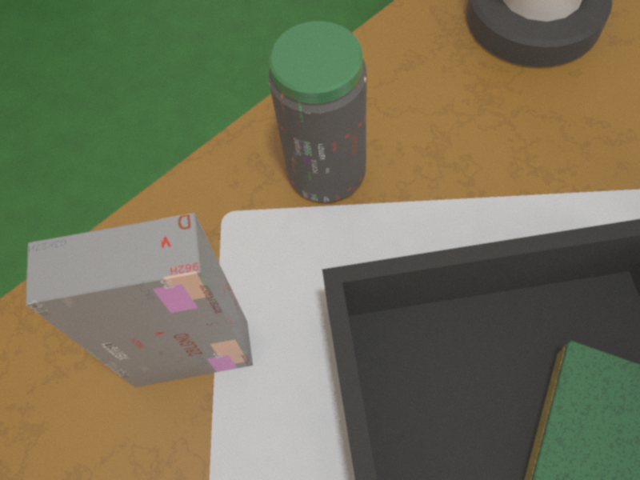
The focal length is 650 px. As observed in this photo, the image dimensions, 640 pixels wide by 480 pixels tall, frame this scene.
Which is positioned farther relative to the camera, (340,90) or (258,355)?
(258,355)

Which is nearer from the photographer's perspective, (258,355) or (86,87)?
(258,355)

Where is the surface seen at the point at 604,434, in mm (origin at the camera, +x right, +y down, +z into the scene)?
(194, 133, 443)

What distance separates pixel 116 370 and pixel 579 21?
1.677ft

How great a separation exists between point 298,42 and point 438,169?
190mm

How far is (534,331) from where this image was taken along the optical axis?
51.0cm

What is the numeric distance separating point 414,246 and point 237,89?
1.018m

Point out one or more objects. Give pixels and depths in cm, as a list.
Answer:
- box (142, 299): 36.7 cm
- jar (320, 108): 45.7 cm

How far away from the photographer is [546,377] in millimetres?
494

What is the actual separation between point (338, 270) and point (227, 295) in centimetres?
8.2

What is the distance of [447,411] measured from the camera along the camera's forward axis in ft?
1.597

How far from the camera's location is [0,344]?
0.536m

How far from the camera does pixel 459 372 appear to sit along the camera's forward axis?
19.66 inches

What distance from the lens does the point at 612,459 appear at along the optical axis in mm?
436

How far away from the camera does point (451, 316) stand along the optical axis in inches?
20.46

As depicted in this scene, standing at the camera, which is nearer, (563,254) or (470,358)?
(563,254)

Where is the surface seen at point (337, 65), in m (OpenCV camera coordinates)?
(0.012, -0.121, 0.450)

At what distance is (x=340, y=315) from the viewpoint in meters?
0.450
